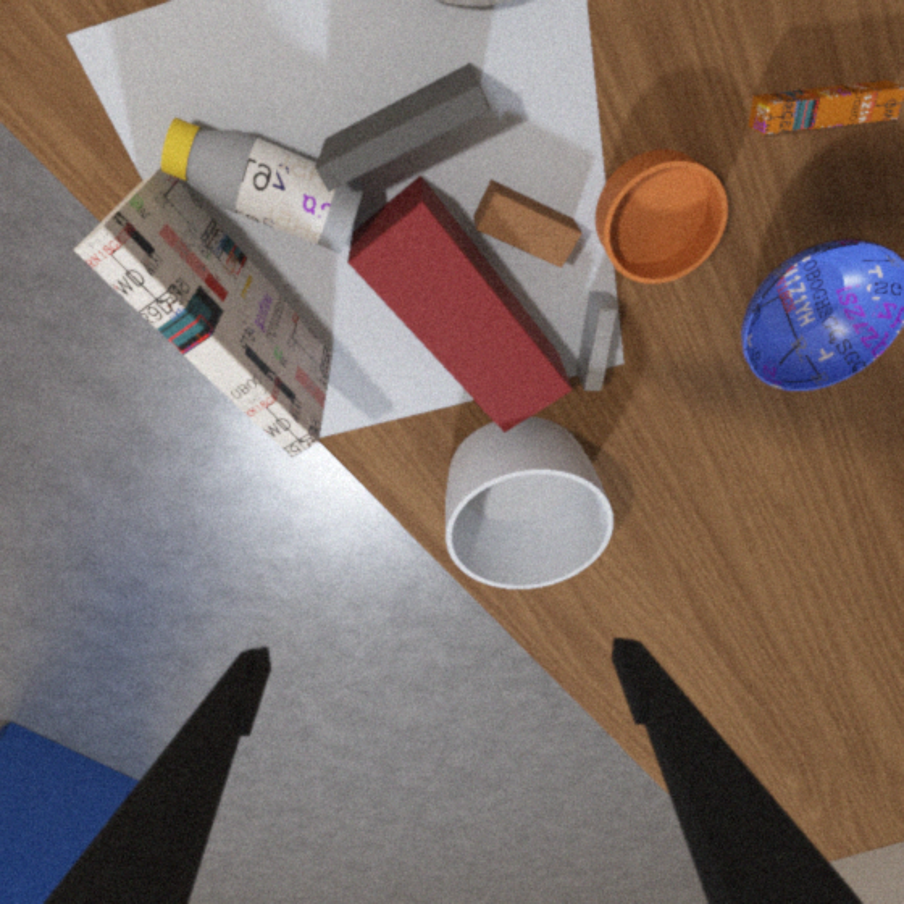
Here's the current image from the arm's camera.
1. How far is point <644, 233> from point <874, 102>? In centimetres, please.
roughly 14.0 cm
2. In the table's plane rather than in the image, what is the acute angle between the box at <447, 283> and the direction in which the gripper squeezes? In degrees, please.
roughly 53°
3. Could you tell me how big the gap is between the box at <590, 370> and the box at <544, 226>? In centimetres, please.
roughly 3.9 cm
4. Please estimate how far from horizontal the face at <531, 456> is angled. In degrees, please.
roughly 88°
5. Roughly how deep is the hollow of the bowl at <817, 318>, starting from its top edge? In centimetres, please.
roughly 3.5 cm
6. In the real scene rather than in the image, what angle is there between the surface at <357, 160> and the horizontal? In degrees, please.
roughly 0°
